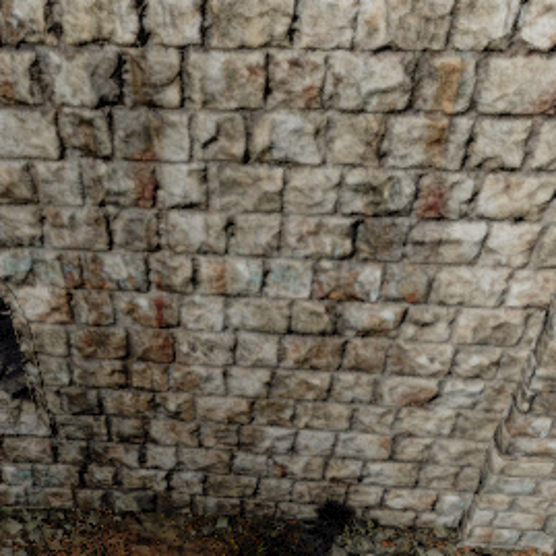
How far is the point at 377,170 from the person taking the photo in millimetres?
5900

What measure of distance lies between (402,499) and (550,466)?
5.93 feet

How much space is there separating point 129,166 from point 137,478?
4.45 metres

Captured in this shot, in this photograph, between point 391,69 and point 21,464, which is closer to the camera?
point 391,69

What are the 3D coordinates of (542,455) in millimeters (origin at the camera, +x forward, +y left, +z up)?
(7594, -2847, -1992)

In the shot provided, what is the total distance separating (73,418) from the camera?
7.68 metres

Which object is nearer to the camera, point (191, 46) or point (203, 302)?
point (191, 46)

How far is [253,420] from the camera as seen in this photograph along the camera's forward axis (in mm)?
7696

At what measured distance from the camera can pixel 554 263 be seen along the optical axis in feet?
21.3

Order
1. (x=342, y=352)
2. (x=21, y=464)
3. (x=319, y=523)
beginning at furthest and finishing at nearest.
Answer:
(x=319, y=523) > (x=21, y=464) > (x=342, y=352)

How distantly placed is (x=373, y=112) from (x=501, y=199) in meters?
1.41

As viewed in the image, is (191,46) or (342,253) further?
(342,253)

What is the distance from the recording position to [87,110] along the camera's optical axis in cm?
550

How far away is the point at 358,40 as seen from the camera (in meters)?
5.28

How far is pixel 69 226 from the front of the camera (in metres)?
6.13

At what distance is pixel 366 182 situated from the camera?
19.6 feet

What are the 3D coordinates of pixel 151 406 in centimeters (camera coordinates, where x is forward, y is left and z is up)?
(755, 151, -152)

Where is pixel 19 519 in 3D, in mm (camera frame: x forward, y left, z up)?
(8490, 3581, -3349)

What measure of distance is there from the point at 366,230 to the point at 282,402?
2363mm

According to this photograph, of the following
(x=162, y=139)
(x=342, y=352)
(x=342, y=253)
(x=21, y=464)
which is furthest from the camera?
(x=21, y=464)

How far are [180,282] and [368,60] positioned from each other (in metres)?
2.63

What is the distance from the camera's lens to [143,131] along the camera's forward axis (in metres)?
5.62

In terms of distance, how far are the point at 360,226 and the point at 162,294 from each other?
2.05 metres
